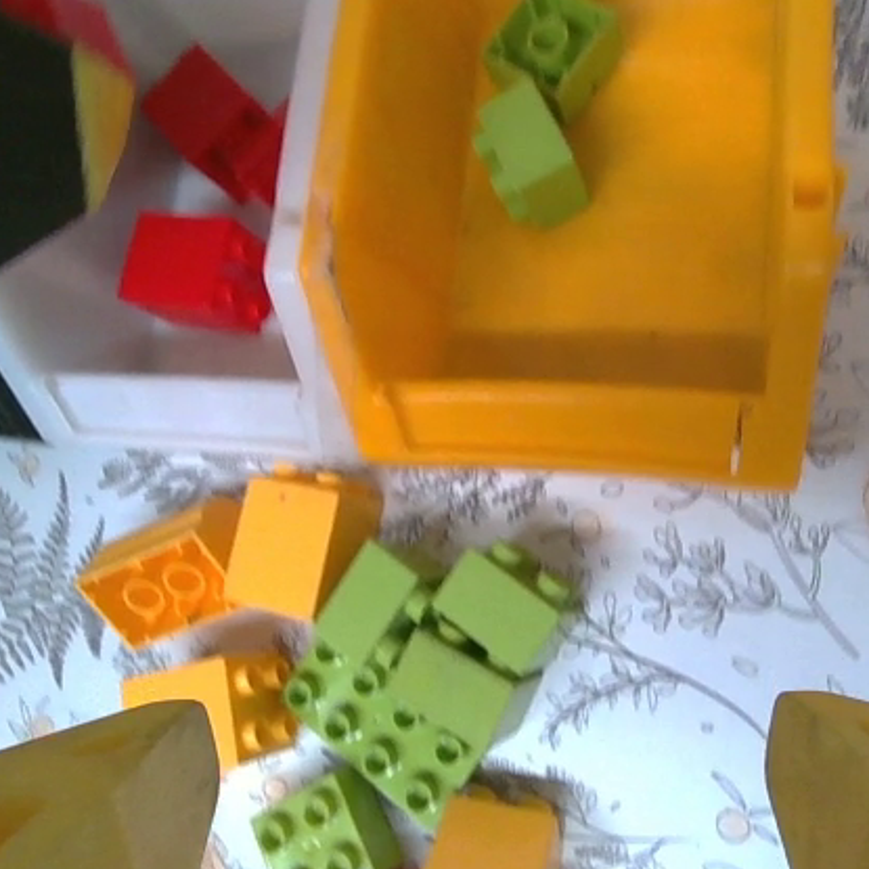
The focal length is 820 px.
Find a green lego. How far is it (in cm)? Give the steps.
Location: (562, 36)
Edges: (511, 17), (603, 79)
Apparent span = √((603 − 511)² + (79 − 17)²) = 111 px
Actual span ≈ 3.6 cm
Distance = focal length × actual span ÷ apparent span = 820 × 3.6 ÷ 111 = 26.6 cm
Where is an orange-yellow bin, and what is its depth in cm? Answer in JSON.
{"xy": [639, 338], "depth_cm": 25.0}
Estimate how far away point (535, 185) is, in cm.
23.8
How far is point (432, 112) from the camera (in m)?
0.245
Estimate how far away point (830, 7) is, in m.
0.174
